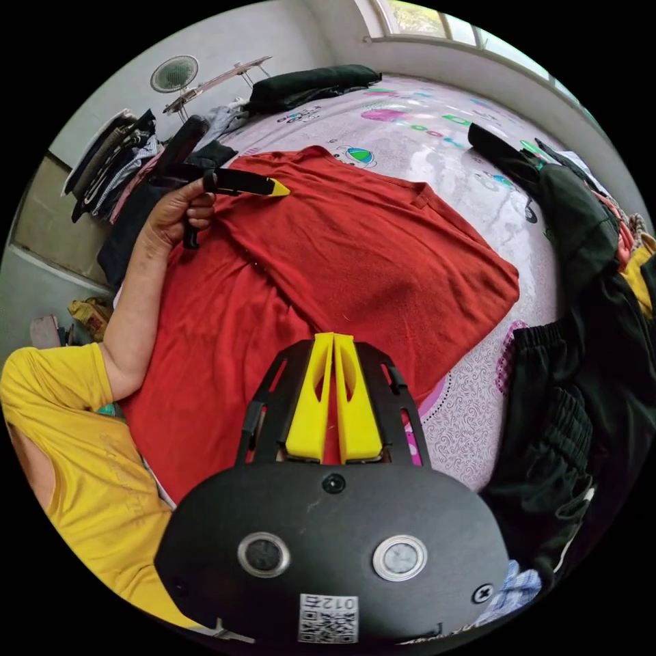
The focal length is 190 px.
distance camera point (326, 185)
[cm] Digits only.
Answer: 26.7
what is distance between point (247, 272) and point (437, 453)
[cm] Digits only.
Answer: 33.6
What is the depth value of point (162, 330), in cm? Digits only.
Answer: 28.8
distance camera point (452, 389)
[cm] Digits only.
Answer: 17.8
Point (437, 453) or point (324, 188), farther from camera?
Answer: point (324, 188)
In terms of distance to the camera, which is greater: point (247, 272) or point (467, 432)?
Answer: point (247, 272)
